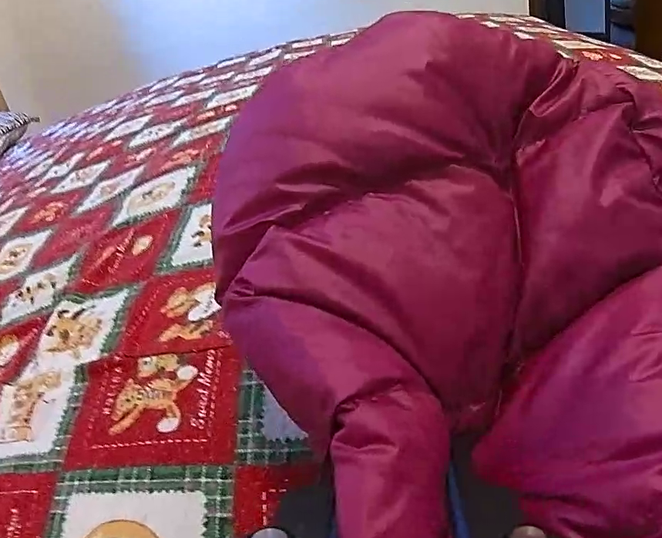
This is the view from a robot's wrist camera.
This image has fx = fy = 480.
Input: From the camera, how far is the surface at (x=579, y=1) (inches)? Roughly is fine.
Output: It's about 124 in away.
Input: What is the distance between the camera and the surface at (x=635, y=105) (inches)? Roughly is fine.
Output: Somewhere near 5 in.
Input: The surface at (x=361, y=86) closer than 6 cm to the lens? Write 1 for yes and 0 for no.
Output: 0
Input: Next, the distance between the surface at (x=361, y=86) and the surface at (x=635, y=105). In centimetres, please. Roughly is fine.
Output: They're about 9 cm apart.
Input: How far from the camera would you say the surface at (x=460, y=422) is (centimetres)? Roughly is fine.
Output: Close to 12 cm.
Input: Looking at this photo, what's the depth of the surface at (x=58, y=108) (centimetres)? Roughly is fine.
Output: 194 cm or so.
